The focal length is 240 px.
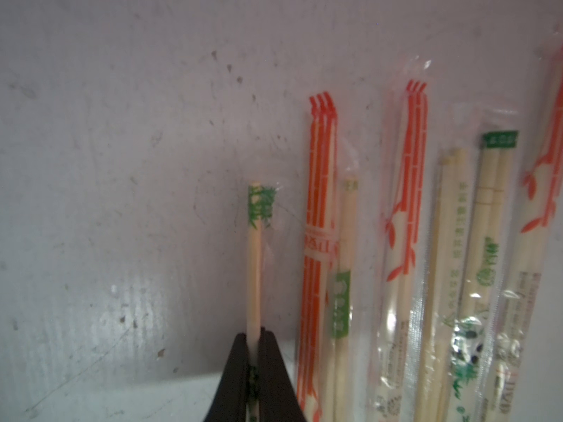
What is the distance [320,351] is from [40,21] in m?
0.146

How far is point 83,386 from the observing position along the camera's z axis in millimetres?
84

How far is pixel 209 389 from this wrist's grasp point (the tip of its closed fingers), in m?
0.029

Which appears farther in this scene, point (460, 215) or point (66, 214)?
point (460, 215)

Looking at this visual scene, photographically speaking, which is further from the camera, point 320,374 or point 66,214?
point 320,374

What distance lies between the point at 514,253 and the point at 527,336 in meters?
0.044

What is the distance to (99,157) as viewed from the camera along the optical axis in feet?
0.243

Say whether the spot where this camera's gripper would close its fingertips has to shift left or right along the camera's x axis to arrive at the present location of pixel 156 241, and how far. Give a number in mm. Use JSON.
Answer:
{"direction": "left", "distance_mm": 37}

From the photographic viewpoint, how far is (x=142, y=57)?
2.87 inches

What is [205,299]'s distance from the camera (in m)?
0.090

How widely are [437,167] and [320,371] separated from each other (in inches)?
3.66

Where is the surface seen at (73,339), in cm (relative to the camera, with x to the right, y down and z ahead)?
(-7.8, 4.5, 8.1)

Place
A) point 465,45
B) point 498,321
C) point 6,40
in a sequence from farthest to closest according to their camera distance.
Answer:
point 498,321 > point 465,45 > point 6,40

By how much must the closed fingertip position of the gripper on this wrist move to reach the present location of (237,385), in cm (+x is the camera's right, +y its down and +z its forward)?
(-0.3, -0.5, -2.9)

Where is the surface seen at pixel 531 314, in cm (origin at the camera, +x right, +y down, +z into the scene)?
(11.8, 4.6, 12.6)

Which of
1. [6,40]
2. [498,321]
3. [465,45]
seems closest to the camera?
[6,40]

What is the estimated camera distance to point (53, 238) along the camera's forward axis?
7.4 cm

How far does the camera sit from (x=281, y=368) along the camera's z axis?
0.244 feet

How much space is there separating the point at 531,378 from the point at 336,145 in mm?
156

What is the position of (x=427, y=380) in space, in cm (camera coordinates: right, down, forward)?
(6.7, 7.4, 11.9)

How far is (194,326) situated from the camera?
0.298 feet

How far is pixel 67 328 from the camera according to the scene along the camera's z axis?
80mm

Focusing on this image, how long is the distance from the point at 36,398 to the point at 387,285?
5.73 inches

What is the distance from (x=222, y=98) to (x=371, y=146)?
58 mm

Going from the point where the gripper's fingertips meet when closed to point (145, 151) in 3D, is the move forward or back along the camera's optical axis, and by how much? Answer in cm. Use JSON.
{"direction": "back", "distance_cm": 1.8}

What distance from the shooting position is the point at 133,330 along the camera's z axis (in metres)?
0.086

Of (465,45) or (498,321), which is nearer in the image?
(465,45)
